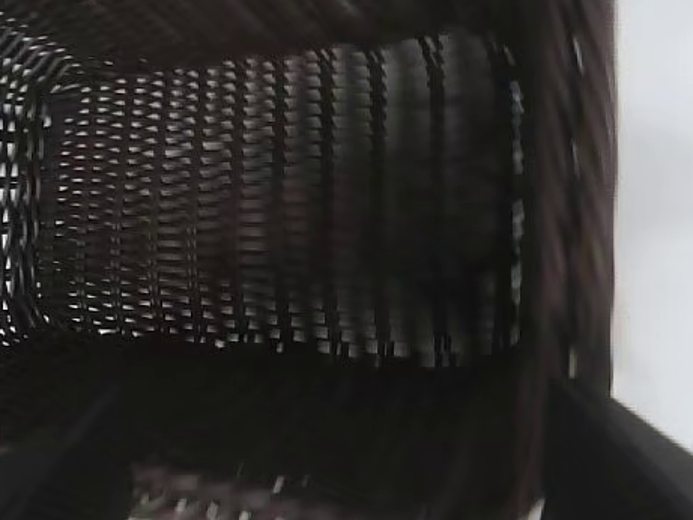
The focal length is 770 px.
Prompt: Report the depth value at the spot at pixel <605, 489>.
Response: 10.1 centimeters

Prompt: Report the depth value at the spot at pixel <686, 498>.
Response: 8.5 centimeters

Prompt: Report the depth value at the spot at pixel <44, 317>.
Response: 37.3 centimeters

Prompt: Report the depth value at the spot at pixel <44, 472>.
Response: 9.1 centimeters

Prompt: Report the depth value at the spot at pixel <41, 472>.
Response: 9.1 centimeters

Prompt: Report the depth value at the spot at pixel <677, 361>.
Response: 30.0 centimeters

